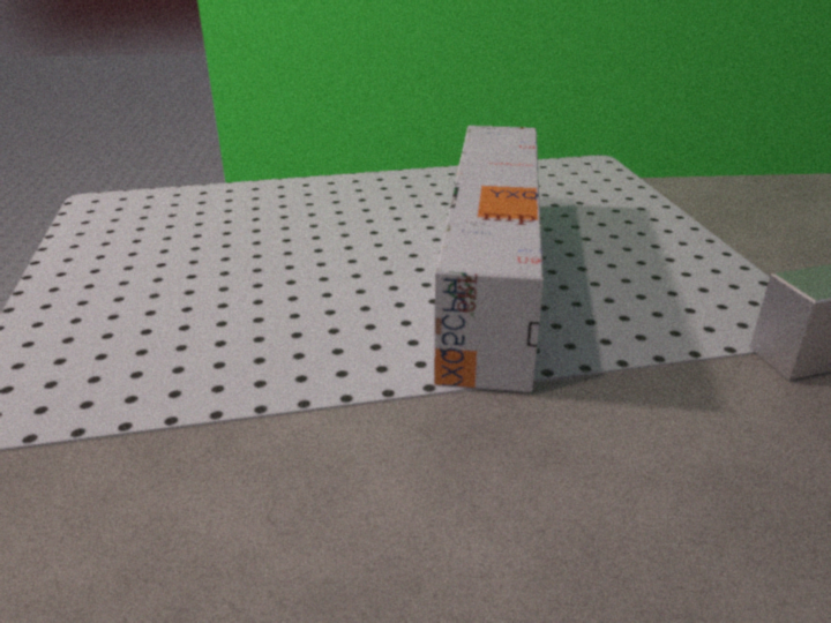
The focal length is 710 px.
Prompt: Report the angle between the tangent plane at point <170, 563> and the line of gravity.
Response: 90 degrees.

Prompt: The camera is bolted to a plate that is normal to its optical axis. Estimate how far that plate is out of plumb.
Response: 31 degrees.

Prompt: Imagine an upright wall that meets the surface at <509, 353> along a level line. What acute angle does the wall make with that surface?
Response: 0 degrees.

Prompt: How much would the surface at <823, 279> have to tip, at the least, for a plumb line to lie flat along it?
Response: 90 degrees.

